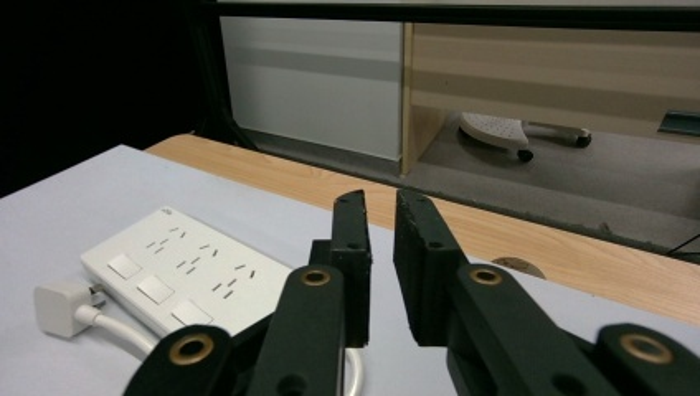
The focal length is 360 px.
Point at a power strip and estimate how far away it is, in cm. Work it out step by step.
Position in the image: (184, 276)
Edge pixels: (153, 330), (206, 227)
Span in pixels = √((206 − 153)² + (330 − 227)²) = 116 px
Physical span ≈ 9.5 cm
Depth = focal length × physical span ÷ span in pixels = 360 × 9.5 ÷ 116 = 29.5 cm
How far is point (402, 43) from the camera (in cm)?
128.4
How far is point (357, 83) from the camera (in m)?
1.434
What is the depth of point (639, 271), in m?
0.308
